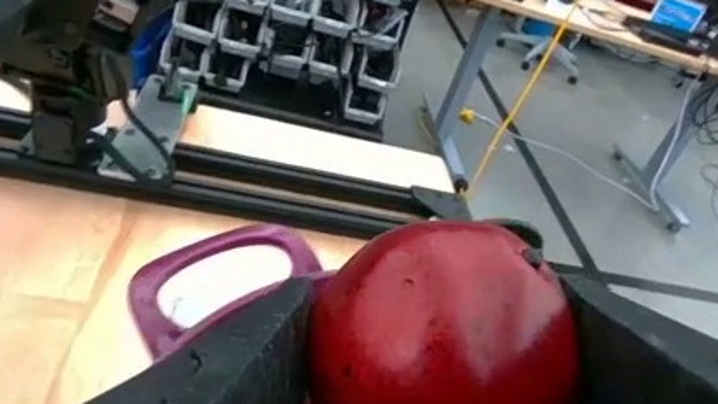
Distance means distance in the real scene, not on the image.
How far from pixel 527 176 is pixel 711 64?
878mm

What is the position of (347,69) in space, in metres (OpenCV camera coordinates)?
(-0.041, -0.506, 2.146)

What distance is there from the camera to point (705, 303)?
2.17 metres

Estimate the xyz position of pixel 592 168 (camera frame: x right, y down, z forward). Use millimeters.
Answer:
(1238, -178, 2905)

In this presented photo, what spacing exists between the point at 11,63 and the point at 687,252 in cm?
272.5

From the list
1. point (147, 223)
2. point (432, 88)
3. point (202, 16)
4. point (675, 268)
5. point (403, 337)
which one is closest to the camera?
point (403, 337)

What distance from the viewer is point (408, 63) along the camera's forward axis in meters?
3.29

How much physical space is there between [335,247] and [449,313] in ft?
1.41

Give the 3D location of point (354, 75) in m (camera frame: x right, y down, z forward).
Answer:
(-0.015, -0.493, 2.173)

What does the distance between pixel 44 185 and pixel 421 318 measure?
47.2 cm

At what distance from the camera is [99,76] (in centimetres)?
42.0

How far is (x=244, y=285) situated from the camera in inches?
17.47

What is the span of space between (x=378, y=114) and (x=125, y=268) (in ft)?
6.22

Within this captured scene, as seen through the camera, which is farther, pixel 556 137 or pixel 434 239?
pixel 556 137

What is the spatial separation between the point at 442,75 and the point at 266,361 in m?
3.35

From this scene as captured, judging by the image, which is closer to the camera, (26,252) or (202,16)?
(26,252)

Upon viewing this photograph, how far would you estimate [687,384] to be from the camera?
0.213 ft

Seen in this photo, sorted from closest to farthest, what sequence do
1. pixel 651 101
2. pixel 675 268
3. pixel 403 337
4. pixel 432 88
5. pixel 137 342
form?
pixel 403 337 → pixel 137 342 → pixel 675 268 → pixel 432 88 → pixel 651 101

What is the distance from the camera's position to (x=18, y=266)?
0.40 meters

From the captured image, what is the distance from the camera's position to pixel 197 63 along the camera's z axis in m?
2.09

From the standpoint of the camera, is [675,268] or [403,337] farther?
[675,268]

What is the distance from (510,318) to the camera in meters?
0.09

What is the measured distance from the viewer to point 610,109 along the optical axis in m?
3.75
